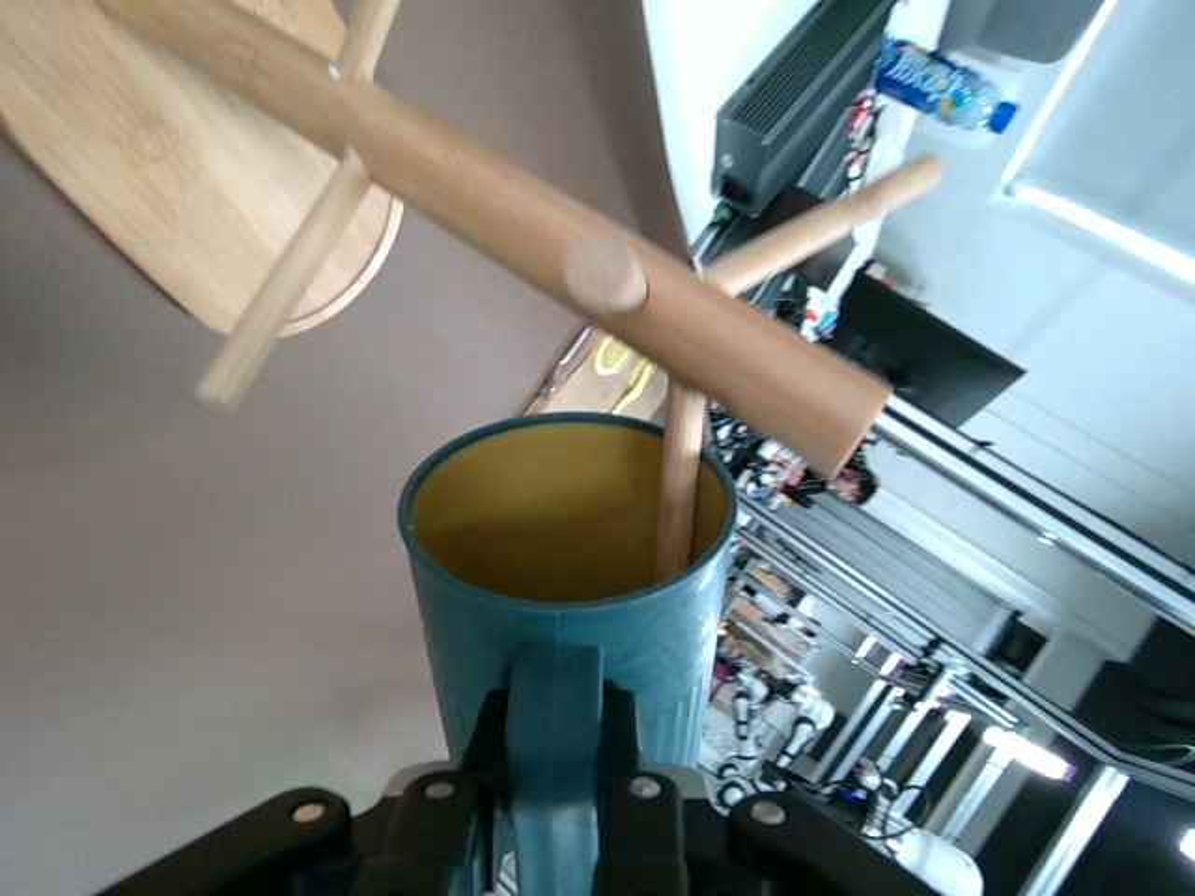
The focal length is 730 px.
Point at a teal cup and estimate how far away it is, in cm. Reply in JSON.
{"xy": [529, 518], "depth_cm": 20.2}
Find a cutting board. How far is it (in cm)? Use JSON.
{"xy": [196, 185], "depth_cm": 30.7}
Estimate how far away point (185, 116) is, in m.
0.286
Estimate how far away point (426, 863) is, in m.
0.091
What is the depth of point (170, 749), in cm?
55.0
